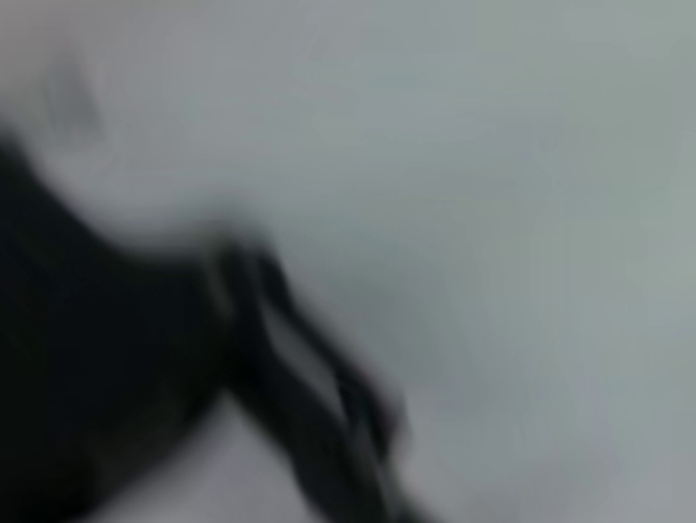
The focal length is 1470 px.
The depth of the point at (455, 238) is 43.6 cm.
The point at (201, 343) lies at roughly 27.8 cm from the camera.
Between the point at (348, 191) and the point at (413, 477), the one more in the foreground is the point at (413, 477).
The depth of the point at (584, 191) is 43.5 cm.
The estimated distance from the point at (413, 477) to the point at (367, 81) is 14.4 cm.
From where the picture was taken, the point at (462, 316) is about 41.9 cm away.
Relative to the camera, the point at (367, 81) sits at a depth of 48.0 cm.
